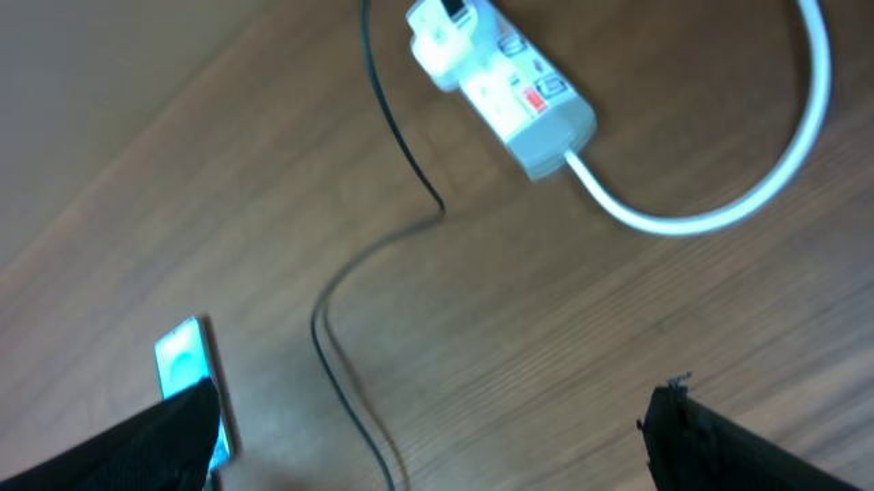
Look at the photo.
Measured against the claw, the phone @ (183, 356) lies left.
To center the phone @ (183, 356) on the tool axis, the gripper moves 251 mm left and 214 mm down.
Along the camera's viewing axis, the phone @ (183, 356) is 440 mm out.
